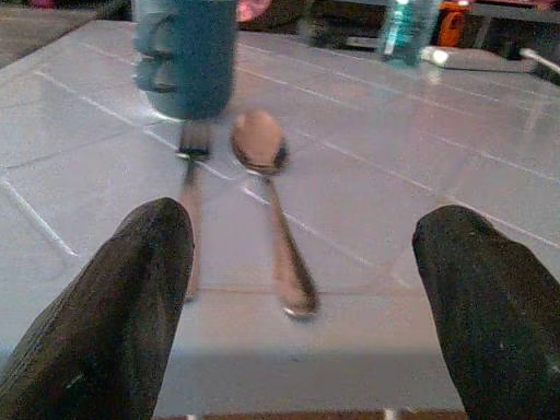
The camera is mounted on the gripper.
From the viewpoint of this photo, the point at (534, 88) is 24.5 in away.
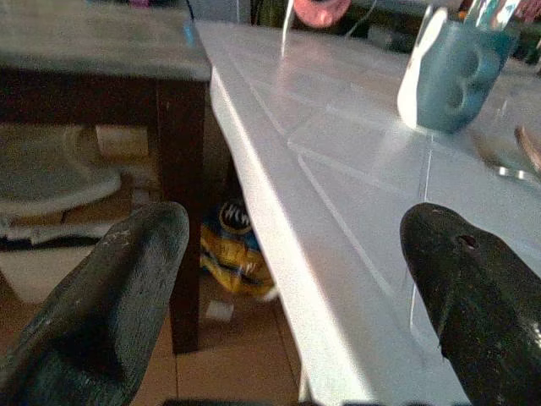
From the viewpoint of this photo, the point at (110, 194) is 34.1 in away.
